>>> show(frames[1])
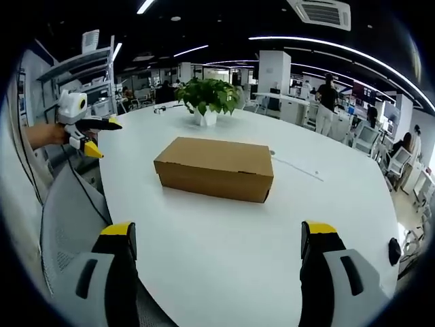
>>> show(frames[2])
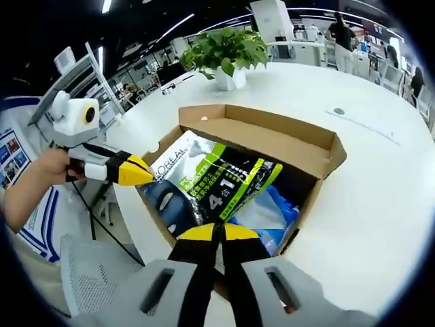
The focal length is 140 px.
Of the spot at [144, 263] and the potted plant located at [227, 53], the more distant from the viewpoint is the potted plant located at [227, 53].
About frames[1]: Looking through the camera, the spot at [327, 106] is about 186.7 centimeters away.
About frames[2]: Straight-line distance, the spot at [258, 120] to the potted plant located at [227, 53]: 33.1 centimeters.
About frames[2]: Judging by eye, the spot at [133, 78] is 470.2 centimeters from the camera.
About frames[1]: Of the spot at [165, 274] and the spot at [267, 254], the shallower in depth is the spot at [165, 274].
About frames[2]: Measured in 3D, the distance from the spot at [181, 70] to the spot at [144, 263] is 289.8 centimeters.
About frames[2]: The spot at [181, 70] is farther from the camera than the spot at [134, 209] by 198.3 centimeters.
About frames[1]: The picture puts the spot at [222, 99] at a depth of 70.2 centimeters.
